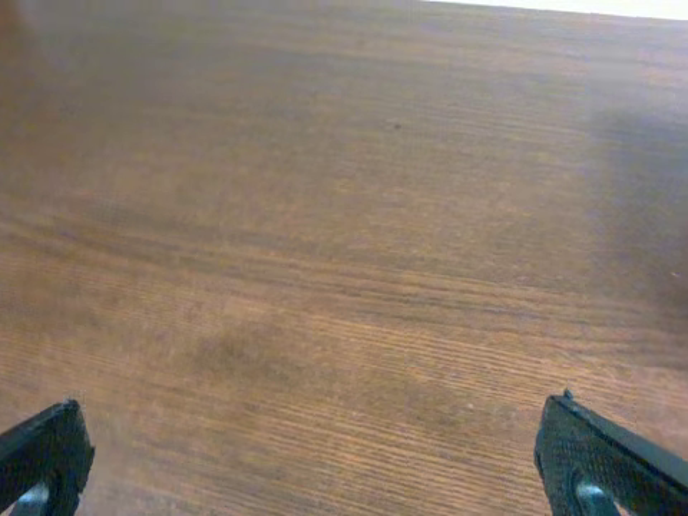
Estimate the camera's range to the spot at column 80, row 52. Answer in cm. Digits only.
41.5

Which of the two, the spot at column 607, row 439 or the spot at column 255, row 436, is further from the camera?
spot at column 255, row 436

depth of the spot at column 55, row 101
Answer in cm. Digits only.
35.7

What is the depth value of the spot at column 506, row 426? Answer in cm. Digits only.
19.3

Find the distance between the spot at column 101, row 462 and the camera. Answer in cm. Digits only.
17.6

